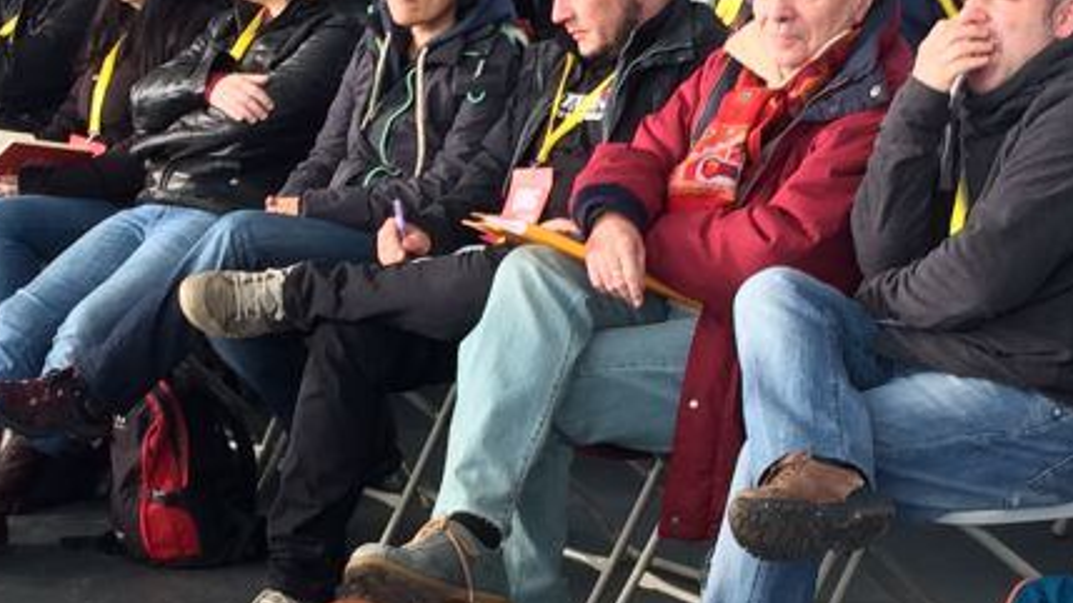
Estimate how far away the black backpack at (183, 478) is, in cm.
455.1
